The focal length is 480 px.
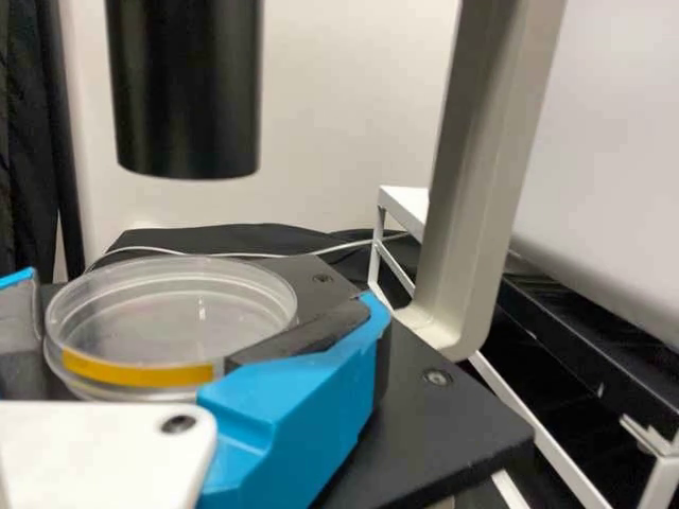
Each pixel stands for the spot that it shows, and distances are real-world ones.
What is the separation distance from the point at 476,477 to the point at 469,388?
0.118 feet

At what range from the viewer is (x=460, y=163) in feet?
0.70

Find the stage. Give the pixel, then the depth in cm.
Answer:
(447, 429), 15.3 cm

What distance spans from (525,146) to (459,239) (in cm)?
4.9

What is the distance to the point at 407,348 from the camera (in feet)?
0.63

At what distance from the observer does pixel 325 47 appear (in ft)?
2.48

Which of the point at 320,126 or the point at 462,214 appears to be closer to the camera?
the point at 462,214

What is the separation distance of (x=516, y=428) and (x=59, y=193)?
750 millimetres

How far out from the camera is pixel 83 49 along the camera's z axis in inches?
26.58

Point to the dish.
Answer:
[164,312]

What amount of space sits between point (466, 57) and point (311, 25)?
0.60 m

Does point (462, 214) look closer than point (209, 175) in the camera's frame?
No

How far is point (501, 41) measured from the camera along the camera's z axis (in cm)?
18.7

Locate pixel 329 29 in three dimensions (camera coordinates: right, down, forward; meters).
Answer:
(-0.010, -0.345, 0.746)

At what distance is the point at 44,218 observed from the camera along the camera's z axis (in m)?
0.71

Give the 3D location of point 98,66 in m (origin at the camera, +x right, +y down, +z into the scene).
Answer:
(-0.341, -0.265, 0.689)

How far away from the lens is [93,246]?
78.4cm

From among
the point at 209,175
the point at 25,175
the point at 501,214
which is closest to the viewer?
the point at 209,175

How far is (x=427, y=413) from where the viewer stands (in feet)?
0.52
